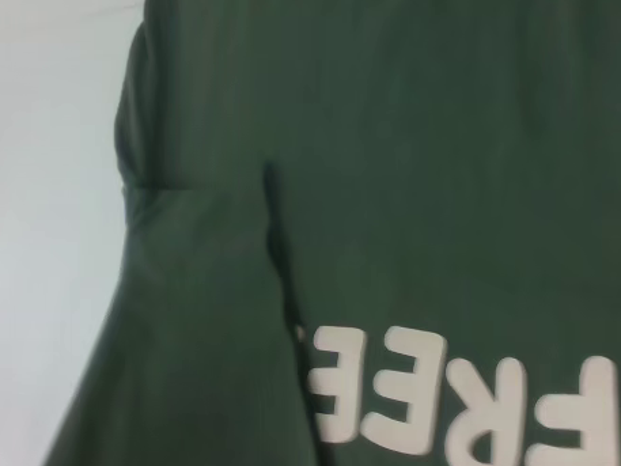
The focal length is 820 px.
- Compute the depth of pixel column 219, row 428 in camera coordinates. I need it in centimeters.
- 42.4 cm
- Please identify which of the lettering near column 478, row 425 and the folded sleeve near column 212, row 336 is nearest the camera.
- the lettering
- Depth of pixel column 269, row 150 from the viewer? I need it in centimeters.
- 45.8 cm
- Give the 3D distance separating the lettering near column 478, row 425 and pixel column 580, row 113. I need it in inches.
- 5.4 in
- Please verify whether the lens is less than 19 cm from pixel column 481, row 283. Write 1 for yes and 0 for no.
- 0
